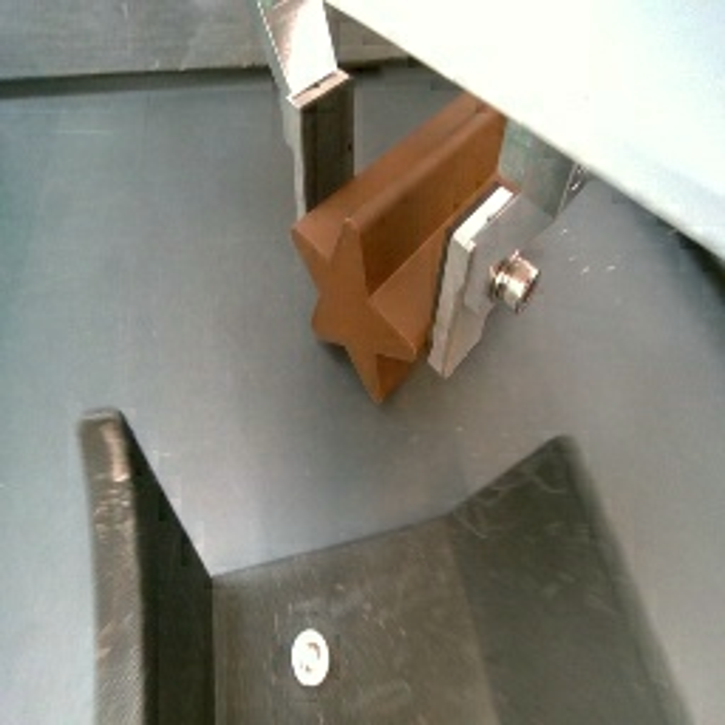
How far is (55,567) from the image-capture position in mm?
130

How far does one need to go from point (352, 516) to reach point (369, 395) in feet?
0.115

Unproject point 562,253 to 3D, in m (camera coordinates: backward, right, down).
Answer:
(-0.202, 0.096, -0.039)

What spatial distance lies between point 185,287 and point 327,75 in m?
0.085

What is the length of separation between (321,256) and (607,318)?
12.6 cm

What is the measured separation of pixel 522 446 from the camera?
15.7 cm

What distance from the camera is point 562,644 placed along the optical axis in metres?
0.106

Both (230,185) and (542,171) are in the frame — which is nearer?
(542,171)

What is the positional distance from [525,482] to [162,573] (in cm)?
9.0

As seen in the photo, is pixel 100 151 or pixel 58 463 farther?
pixel 100 151

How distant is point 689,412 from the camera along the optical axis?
0.549ft

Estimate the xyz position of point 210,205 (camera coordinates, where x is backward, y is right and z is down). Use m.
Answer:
(-0.203, -0.066, -0.055)

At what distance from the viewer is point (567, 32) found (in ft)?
0.213

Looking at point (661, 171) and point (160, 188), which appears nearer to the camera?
point (661, 171)

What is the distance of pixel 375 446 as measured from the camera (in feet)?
0.504

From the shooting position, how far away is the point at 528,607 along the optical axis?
0.371ft

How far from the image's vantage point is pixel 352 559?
0.129 metres

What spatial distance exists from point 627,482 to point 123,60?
0.912 feet

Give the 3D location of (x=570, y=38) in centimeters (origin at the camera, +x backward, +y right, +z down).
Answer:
(-6.5, 3.2, -3.6)

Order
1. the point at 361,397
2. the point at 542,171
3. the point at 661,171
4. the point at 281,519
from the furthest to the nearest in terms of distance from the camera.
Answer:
1. the point at 361,397
2. the point at 281,519
3. the point at 542,171
4. the point at 661,171

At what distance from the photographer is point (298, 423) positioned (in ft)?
0.512

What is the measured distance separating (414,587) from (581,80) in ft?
0.334

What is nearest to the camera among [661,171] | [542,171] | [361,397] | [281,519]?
[661,171]
